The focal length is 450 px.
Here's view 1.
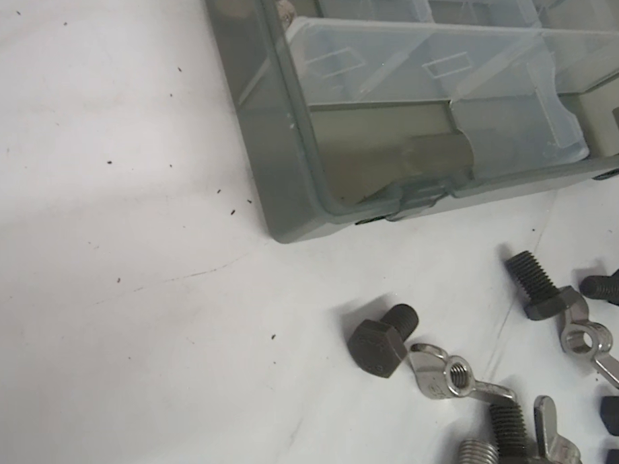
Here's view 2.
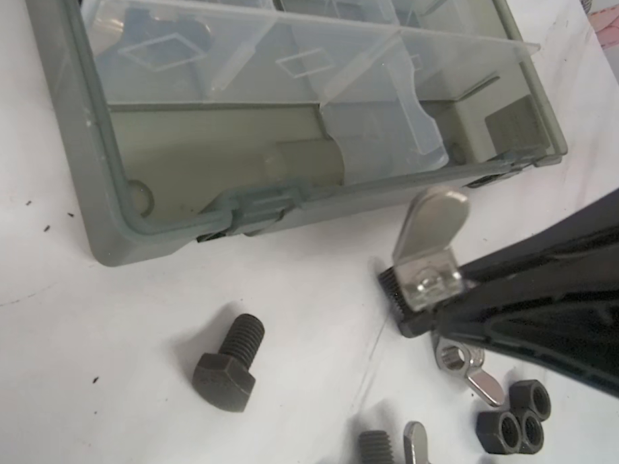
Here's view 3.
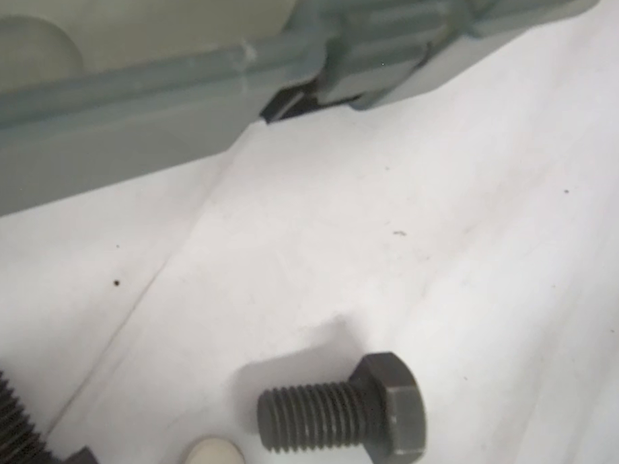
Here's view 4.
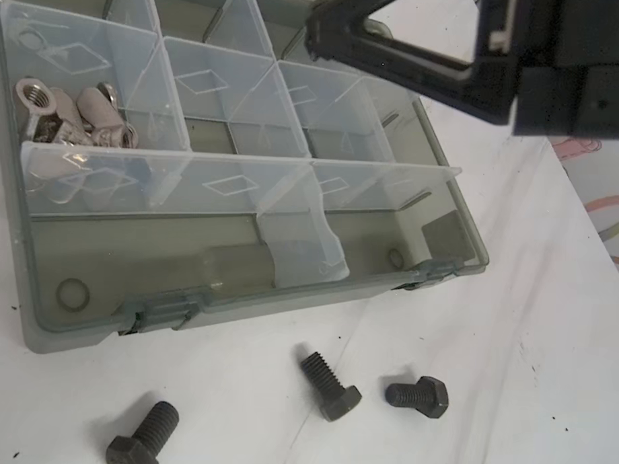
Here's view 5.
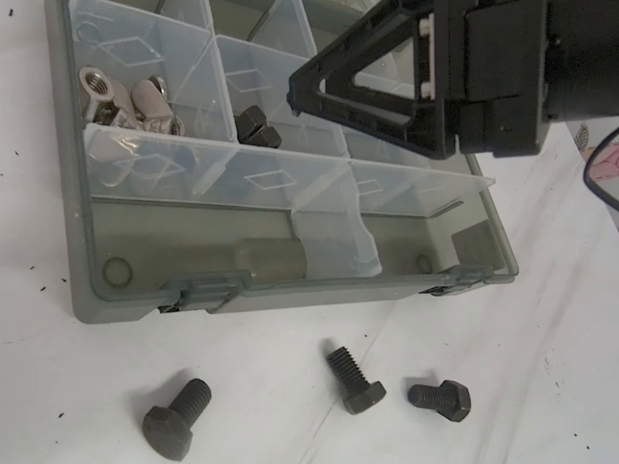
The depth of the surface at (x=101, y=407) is 7.2in.
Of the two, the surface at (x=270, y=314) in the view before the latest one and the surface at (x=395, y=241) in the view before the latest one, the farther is the surface at (x=395, y=241) in the view before the latest one.
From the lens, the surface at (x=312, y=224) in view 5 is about 11.3in away.
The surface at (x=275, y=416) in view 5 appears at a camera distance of 9.4in.
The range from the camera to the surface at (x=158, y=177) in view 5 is 8.5in.
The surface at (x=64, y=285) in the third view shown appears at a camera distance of 3.6in.
